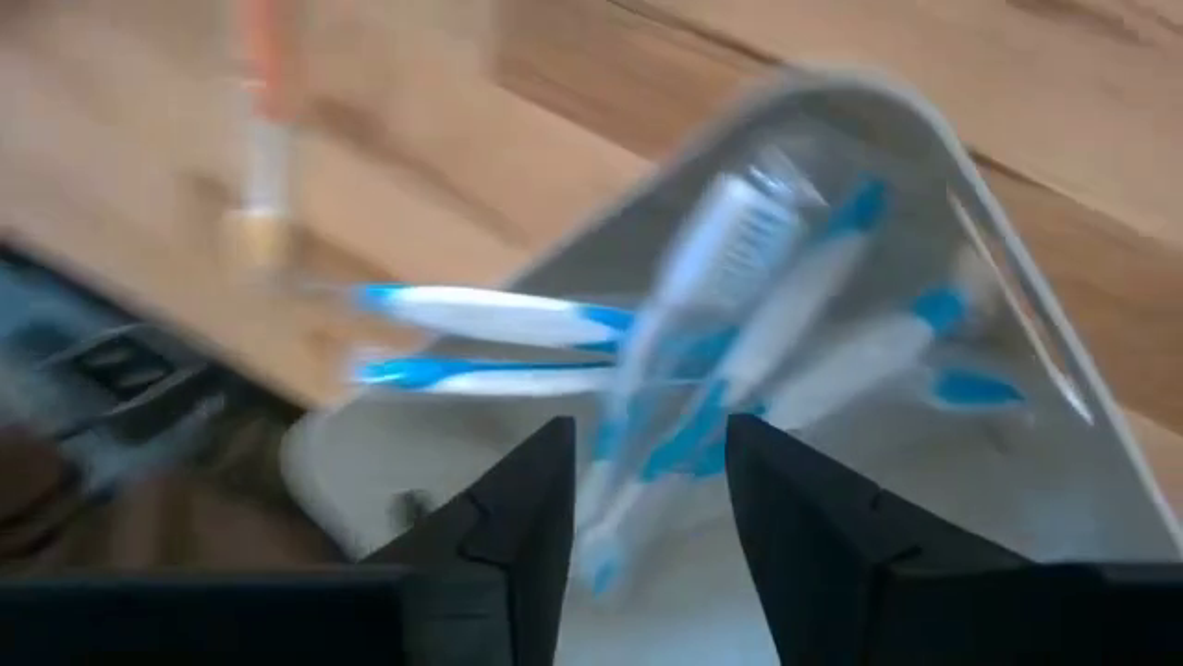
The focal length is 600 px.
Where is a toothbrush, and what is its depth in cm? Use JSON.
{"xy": [490, 315], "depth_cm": 16.3}
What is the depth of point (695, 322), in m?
0.15
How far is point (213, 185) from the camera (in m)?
0.25
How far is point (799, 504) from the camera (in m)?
0.07
